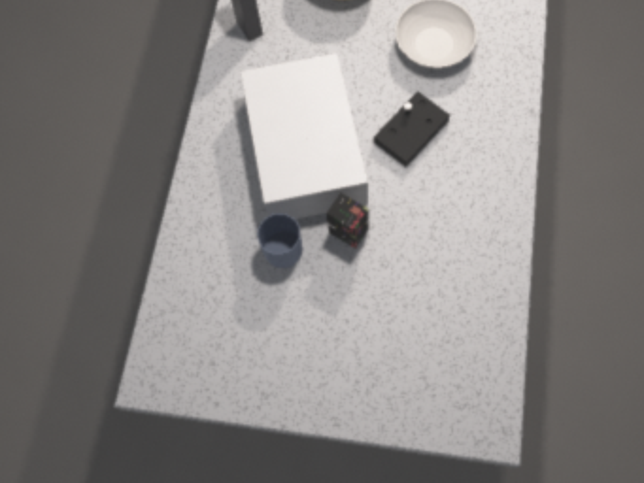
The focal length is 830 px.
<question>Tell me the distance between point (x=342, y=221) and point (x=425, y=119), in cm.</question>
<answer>21.7</answer>
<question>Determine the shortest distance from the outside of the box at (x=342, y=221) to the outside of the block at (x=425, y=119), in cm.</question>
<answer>10.5</answer>
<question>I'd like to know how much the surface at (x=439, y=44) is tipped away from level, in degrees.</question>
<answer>0</answer>
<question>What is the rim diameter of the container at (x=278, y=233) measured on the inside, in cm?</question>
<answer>5.3</answer>
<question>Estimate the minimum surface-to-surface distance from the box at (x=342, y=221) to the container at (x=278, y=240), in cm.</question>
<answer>3.8</answer>
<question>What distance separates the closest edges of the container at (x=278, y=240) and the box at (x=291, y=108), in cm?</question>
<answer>1.2</answer>
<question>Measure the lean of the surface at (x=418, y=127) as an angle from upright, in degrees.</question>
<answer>88</answer>
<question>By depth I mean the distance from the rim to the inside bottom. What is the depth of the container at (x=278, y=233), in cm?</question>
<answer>6.3</answer>
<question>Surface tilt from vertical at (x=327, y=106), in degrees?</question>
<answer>90</answer>
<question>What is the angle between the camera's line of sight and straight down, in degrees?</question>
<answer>19</answer>
